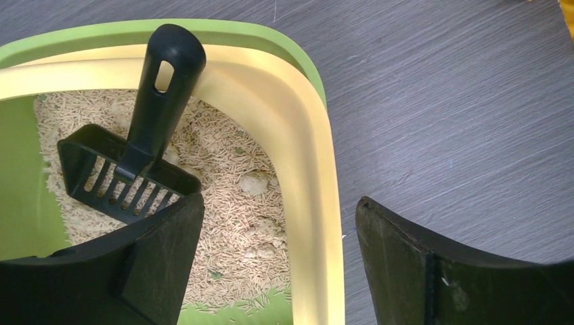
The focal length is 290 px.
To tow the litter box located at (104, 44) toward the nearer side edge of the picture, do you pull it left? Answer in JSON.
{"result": "yes"}

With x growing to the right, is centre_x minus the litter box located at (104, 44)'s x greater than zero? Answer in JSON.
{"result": "yes"}

